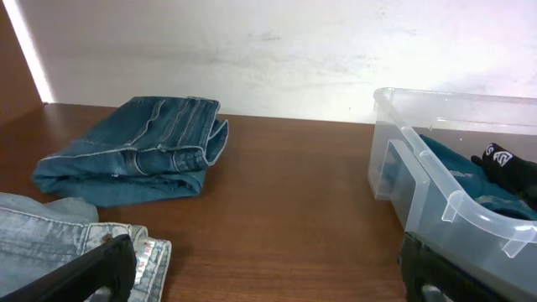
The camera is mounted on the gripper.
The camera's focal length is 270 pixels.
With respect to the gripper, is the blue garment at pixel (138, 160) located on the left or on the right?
left
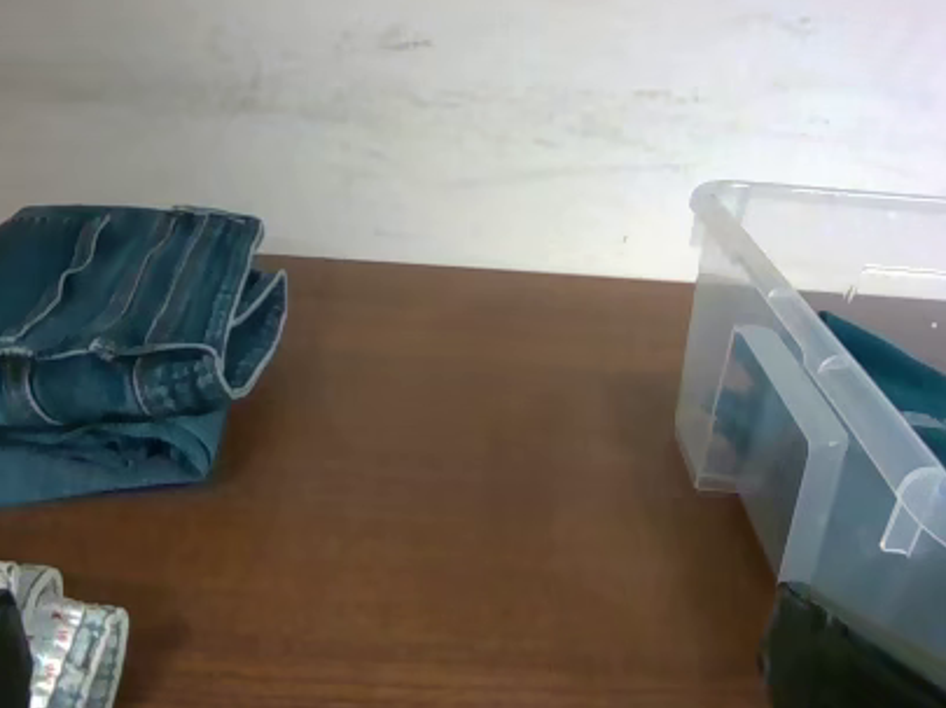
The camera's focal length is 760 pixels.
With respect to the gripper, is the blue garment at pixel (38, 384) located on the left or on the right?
left
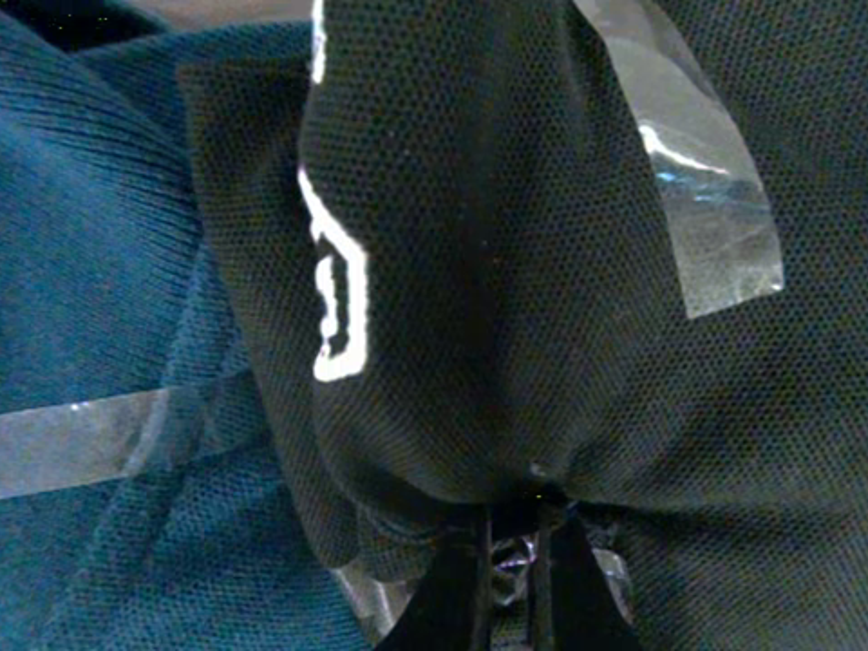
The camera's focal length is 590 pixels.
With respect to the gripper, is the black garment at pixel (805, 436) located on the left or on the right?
right
